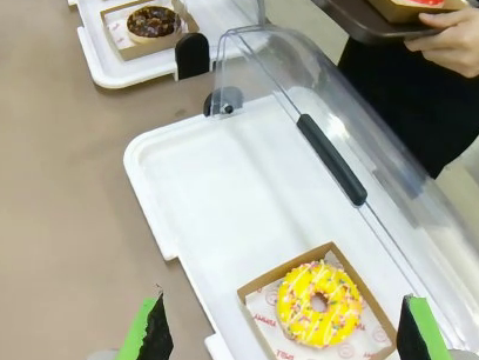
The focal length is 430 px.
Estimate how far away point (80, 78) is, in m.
0.622
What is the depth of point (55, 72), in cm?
62.3
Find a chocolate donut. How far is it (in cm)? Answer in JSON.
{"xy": [153, 21], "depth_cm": 67.0}
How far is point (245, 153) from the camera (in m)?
0.569
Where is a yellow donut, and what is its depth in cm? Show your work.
Pixel: (319, 330)
Edges: (281, 286), (358, 324)
Size in pixels = sqrt((358 - 281)**2 + (324 - 286)**2) = 86 px
Physical size ~ 9.3 cm
Distance from the camera = focal length * physical size / size in pixels = 430 * 9.3 / 86 = 46.5 cm
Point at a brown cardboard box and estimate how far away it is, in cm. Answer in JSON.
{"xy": [396, 12], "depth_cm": 40.3}
